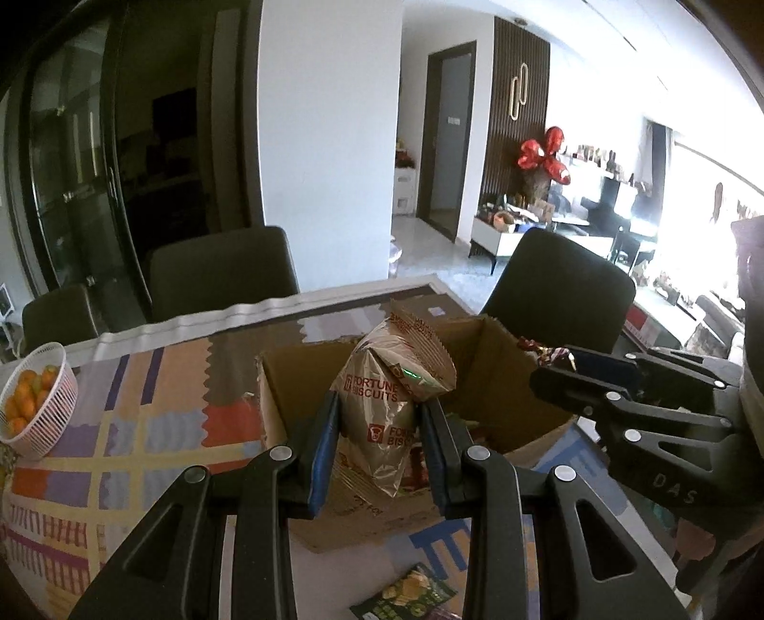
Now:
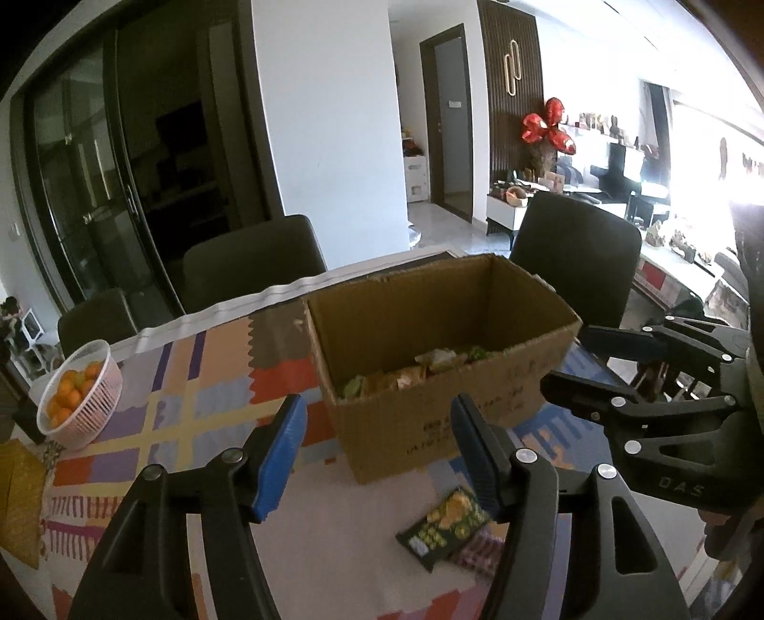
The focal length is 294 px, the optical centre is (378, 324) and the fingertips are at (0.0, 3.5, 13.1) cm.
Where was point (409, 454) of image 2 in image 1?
[365, 525]
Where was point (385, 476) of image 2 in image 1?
[338, 546]
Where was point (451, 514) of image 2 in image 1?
[408, 593]
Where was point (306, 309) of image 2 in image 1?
[260, 363]
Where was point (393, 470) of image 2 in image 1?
[347, 541]
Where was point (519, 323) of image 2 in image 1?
[503, 397]
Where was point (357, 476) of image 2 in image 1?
[307, 544]
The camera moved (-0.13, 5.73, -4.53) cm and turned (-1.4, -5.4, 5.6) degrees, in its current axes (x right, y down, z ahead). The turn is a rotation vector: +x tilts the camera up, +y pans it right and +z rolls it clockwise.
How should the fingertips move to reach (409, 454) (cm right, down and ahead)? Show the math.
Same point in image 1: (365, 525)
Lens distortion: too large to triangulate
Depth ≈ 25.8 cm
Right of the camera ≈ 2.9 cm
Down from the camera ≈ 12.4 cm
From the fingertips = (right, down, depth) - fingertips = (2.9, 12.4, 25.8) - (0.0, 3.5, 13.1) = (2.9, 8.9, 12.7) cm
Between the fingers? no
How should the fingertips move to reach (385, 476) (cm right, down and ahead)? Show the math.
Same point in image 1: (338, 546)
Lens distortion: too large to triangulate
Depth ≈ 27.9 cm
Right of the camera ≈ 0.7 cm
Down from the camera ≈ 16.0 cm
From the fingertips = (right, down, depth) - fingertips = (0.7, 16.0, 27.9) - (0.0, 3.5, 13.1) = (0.7, 12.5, 14.8) cm
Between the fingers? no
